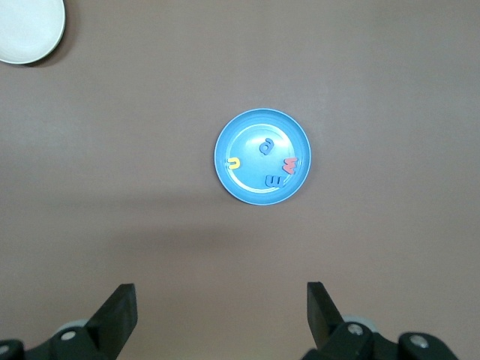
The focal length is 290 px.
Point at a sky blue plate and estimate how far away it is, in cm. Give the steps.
Position in the image: (244, 136)
Endpoints: (214, 156), (311, 156)
Size in pixels = 311 − 214 = 97 px
Real size ≈ 19.9 cm
Distance from the camera = focal length × real size ÷ size in pixels = 290 × 19.9 ÷ 97 = 59.5 cm
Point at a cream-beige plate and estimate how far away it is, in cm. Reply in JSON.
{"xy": [26, 29], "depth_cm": 58.5}
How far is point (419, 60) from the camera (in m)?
0.596
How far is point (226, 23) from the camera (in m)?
0.591
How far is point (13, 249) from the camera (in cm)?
63.8
